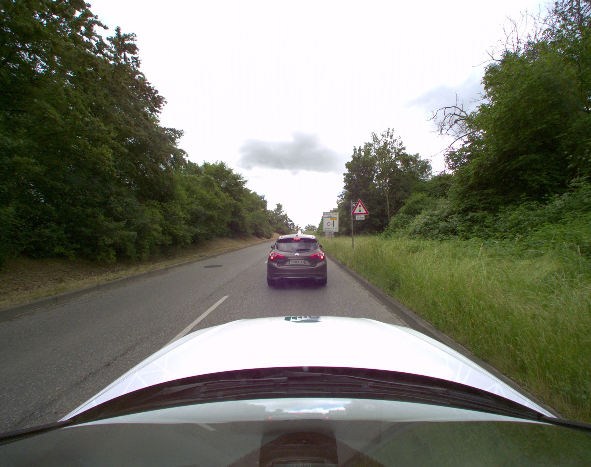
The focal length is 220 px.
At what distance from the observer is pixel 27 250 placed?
670cm

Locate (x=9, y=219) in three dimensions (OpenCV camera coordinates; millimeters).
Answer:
(-6663, -279, 5083)

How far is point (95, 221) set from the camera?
805 cm

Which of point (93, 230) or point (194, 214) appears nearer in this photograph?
point (93, 230)

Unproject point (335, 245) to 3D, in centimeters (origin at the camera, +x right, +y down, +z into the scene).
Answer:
(225, 83, 1371)

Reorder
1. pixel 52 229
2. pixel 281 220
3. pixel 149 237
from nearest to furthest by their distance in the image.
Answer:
pixel 52 229 < pixel 149 237 < pixel 281 220

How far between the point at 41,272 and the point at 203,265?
16.8ft

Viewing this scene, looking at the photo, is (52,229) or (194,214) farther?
(194,214)

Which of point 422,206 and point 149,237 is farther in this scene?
point 422,206

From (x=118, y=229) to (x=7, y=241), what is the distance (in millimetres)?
3460

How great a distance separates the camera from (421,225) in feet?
47.9

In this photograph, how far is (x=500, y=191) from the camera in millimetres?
12763

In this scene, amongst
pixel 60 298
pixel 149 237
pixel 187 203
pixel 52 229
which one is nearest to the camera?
pixel 60 298

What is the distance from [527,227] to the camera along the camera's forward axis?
8960 millimetres

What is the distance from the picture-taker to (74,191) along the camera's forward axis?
7773mm

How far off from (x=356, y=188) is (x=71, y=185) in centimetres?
2913

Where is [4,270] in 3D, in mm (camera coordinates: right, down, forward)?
(-7806, 992, 5842)

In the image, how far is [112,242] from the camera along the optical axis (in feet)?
26.7

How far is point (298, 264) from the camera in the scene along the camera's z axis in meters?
6.14

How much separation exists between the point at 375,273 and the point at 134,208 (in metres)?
10.1

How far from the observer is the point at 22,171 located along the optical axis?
5.28 metres

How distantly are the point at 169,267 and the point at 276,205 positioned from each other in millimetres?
70762

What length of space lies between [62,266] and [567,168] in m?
20.3
